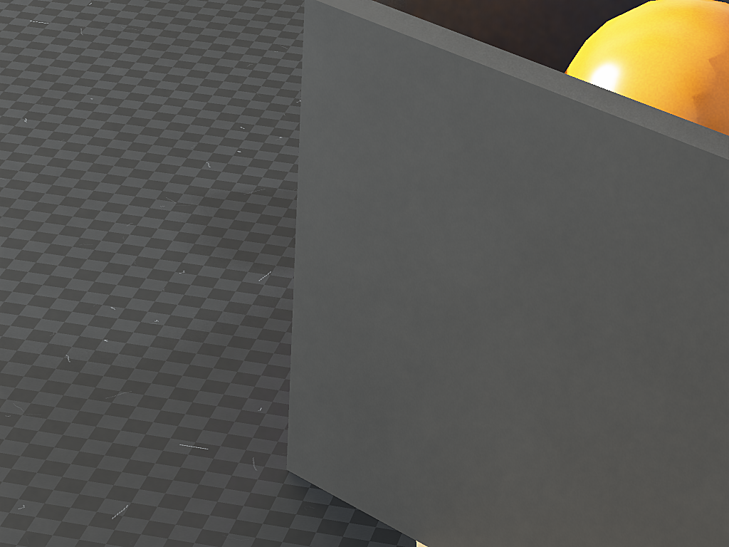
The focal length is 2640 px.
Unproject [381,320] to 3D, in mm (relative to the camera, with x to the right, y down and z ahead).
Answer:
(6, 15, 837)

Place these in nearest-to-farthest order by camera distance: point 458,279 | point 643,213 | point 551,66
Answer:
point 643,213 < point 458,279 < point 551,66

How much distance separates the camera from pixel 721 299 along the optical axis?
73.4 centimetres

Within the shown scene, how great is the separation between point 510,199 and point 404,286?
6.0 centimetres

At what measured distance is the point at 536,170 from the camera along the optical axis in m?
0.77

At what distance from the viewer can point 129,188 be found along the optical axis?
1096mm

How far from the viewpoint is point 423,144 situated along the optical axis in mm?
801

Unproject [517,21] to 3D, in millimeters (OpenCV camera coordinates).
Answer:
(51, -84, 879)

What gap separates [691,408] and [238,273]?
312 mm

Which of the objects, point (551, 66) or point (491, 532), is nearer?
point (491, 532)

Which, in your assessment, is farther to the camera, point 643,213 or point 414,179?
point 414,179

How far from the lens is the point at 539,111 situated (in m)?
0.76

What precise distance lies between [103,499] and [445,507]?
0.12 meters

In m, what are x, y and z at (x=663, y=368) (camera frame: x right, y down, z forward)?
(0.086, 0.027, 0.757)

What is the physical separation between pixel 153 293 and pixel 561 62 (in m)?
0.20

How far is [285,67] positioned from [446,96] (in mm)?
445

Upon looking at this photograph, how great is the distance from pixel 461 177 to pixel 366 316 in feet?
0.23

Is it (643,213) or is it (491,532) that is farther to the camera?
(491,532)

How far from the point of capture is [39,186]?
109.4cm

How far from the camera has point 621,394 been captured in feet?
2.53

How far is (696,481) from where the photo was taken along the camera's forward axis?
761 mm

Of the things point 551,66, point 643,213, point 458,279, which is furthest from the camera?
point 551,66

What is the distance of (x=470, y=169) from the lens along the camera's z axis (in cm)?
79.0
